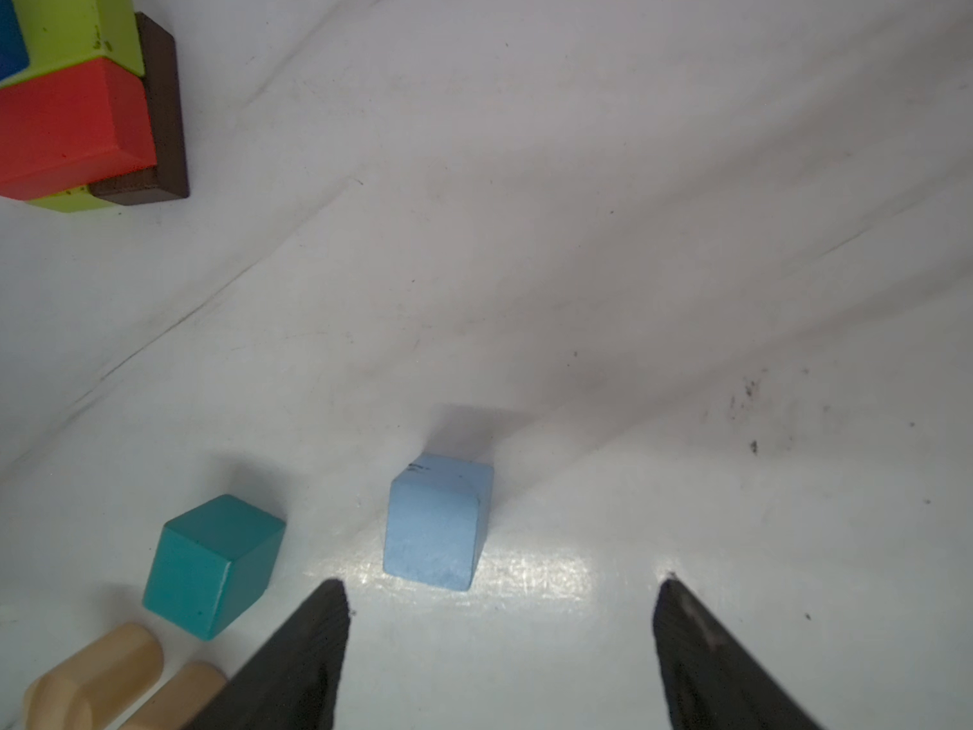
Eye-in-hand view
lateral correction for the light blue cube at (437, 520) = left
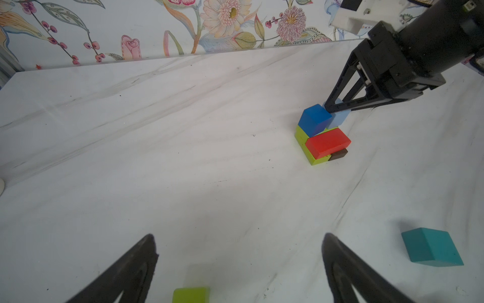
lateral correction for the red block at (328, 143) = right
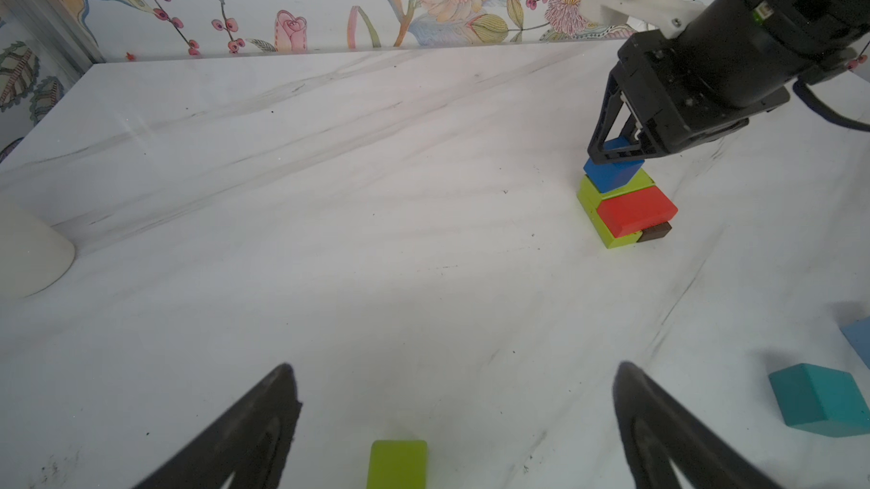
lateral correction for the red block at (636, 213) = right
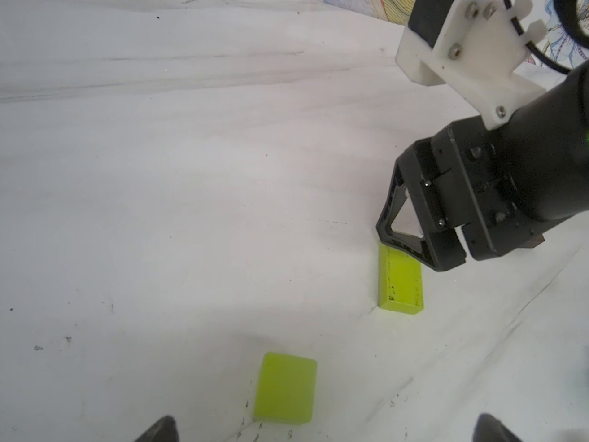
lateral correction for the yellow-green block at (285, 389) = left
